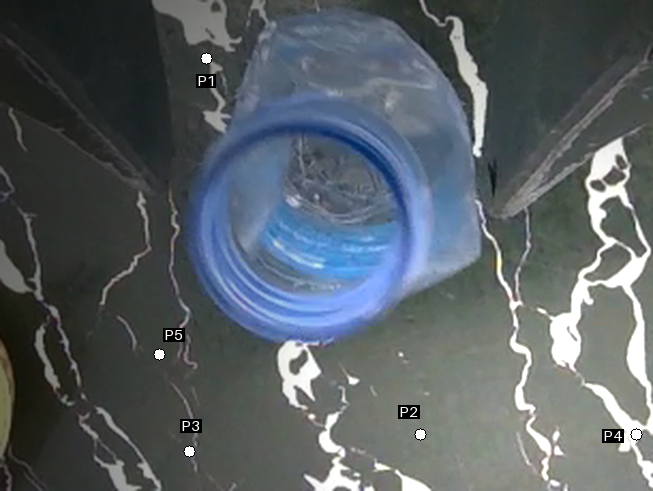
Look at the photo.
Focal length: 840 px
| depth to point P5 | 343 mm. |
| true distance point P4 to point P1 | 223 mm. |
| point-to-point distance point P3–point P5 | 43 mm. |
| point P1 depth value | 322 mm. |
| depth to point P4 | 329 mm. |
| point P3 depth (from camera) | 349 mm. |
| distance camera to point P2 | 338 mm. |
